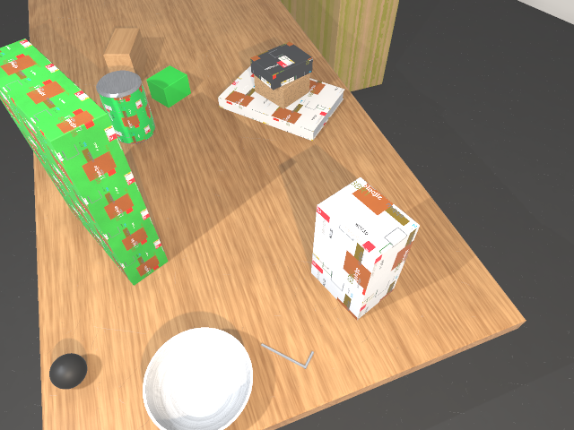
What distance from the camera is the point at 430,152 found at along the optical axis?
178.2 centimetres

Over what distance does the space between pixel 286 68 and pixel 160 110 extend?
267mm

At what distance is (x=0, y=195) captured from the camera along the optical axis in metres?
1.637

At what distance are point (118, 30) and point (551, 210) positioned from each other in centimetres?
154.2

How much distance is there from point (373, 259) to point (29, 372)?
1202 millimetres

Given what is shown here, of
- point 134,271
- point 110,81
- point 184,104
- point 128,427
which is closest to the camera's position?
point 128,427

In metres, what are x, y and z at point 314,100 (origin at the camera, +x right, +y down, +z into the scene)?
(0.053, -0.220, 0.832)

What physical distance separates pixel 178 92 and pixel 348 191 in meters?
0.494

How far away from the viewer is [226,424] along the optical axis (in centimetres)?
46.8

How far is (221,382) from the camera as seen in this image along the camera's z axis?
0.527m

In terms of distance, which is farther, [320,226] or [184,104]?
[184,104]

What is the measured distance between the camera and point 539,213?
5.206 feet

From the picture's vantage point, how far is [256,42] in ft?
3.283

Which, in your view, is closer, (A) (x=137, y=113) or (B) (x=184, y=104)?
(A) (x=137, y=113)

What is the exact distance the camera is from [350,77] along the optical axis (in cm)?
196.0

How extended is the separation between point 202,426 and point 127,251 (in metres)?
0.233

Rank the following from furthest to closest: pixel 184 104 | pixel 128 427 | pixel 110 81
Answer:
pixel 184 104, pixel 110 81, pixel 128 427

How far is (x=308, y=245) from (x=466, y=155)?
1.353 metres

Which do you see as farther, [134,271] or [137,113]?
[137,113]

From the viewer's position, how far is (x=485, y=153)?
1779mm

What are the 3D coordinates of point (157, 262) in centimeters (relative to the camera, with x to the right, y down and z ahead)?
(-18.6, 6.7, 61.8)

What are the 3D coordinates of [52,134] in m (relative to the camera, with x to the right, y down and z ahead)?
(-0.217, -0.074, 0.400)

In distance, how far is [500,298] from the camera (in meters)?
0.601
